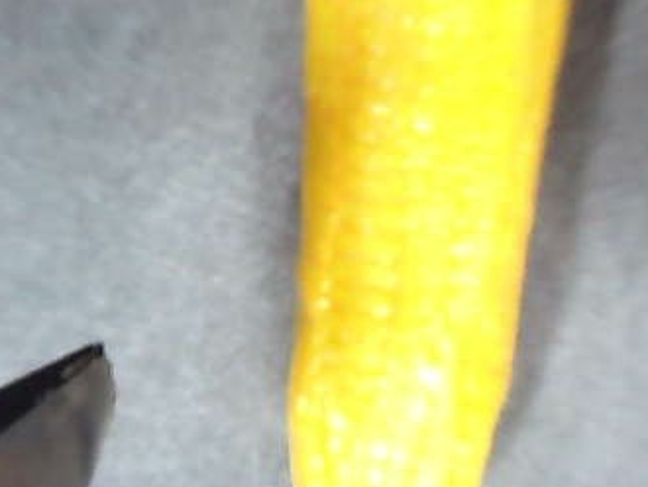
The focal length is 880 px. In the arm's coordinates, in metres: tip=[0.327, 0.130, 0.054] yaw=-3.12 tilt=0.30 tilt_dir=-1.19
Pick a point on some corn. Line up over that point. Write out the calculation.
Corn: at (423, 173)
Going straight down, the gripper lands at: (437, 357)
Offset right in the picture ≈ -0.002 m
Offset up in the picture ≈ 0.029 m
Picture right, in the arm's axes = (cos(yaw), sin(yaw)) = (cos(-3.12), sin(-3.12)) = (-1.000, -0.022)
Picture up, in the arm's axes = (-sin(yaw), cos(yaw)) = (0.022, -1.000)
Move = offset right × picture right + offset up × picture up = -0.002 × (-1.000, -0.022) + 0.029 × (0.022, -1.000) = (0.003, -0.029) m
Goal = tip + move = (0.327, 0.130) + (0.003, -0.029) = (0.330, 0.101) m
Length of the move = √(0.003² + (-0.029)²) = 0.029 m
Lined up before moving (within 0.02 m)? 0.029 ≥ 0.02, so no
